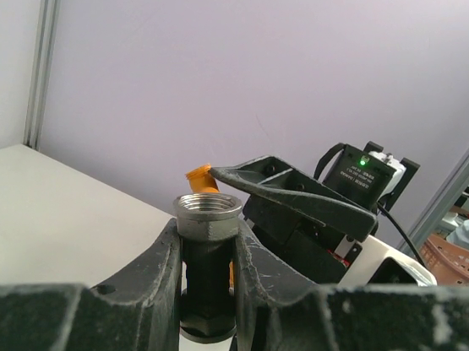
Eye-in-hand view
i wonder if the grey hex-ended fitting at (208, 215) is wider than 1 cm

yes

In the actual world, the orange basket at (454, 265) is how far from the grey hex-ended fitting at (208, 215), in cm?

84.8 cm

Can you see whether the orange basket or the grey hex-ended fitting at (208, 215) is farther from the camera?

the orange basket

